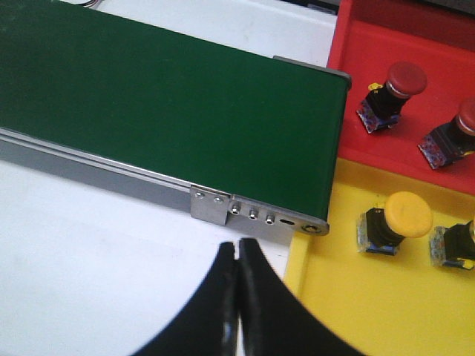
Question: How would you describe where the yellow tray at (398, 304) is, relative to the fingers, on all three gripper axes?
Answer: right by 13.9 cm, down by 15.4 cm, forward by 16.5 cm

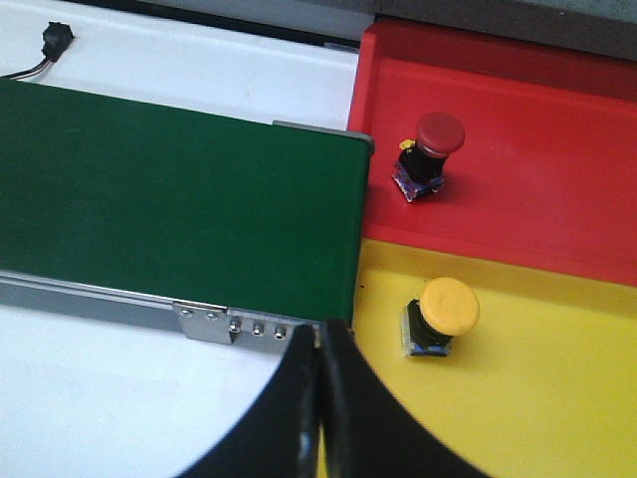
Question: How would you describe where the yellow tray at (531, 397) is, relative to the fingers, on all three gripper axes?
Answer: right by 15.1 cm, down by 16.8 cm, forward by 19.3 cm

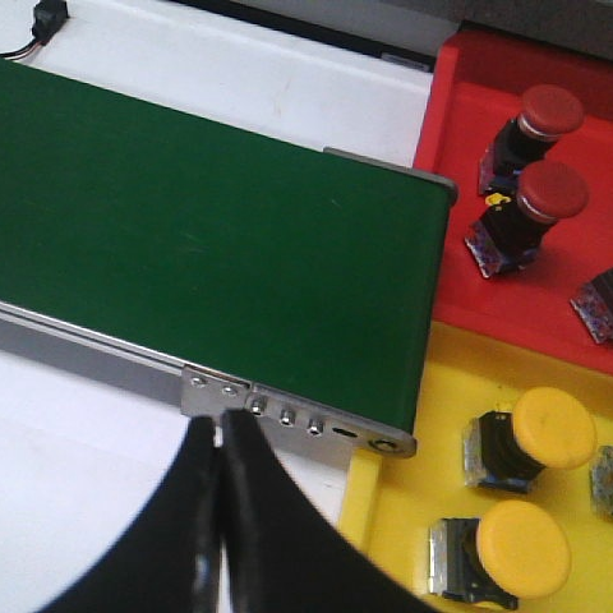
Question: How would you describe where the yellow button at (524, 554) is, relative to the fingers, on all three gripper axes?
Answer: right by 12.2 cm, down by 12.1 cm, forward by 10.8 cm

